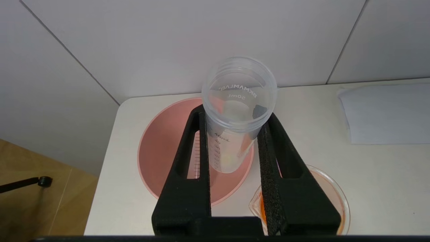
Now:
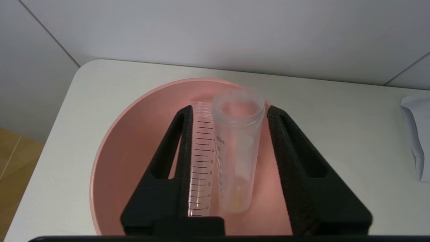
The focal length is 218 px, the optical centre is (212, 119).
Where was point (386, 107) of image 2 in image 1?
[327, 98]
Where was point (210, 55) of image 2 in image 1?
[200, 84]
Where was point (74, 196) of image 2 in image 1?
[126, 182]
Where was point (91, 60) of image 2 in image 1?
[126, 99]
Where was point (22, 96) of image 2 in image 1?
[80, 133]
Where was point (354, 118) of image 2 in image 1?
[303, 109]
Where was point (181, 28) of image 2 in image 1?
[178, 71]
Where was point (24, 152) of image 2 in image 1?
[73, 186]
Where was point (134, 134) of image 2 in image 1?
[157, 136]
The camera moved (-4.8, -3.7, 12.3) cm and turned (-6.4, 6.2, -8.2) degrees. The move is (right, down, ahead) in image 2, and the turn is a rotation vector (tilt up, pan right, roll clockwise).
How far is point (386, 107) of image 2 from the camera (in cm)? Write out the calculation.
Same point in image 1: (327, 98)
Lens distortion: small
Without the rotation = (327, 98) rotated by (6.4, -6.2, 8.2) degrees = (303, 89)
Shift in x = 303 - 386 = -83 px
Pixels from centre = 303 - 212 = 91 px
Depth = (focal length × move right - pixels from centre × move ahead) / shift = (218 × (-4.8) - 91 × 12.3) / (-83) = (-1046.4 - 1119.3) / (-83) = -2165.7 / (-83) = 26.1 cm
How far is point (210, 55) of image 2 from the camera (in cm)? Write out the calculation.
Same point in image 1: (200, 84)
Lens distortion: small
Without the rotation = (200, 84) rotated by (6.4, -6.2, 8.2) degrees = (183, 55)
Shift in x = 183 - 210 = -27 px
Pixels from centre = 183 - 212 = -29 px
Depth = (focal length × move right - pixels from centre × move ahead) / shift = (218 × (-4.8) - (-29) × 12.3) / (-27) = (-1046.4 - (-356.7)) / (-27) = -689.7 / (-27) = 25.5 cm
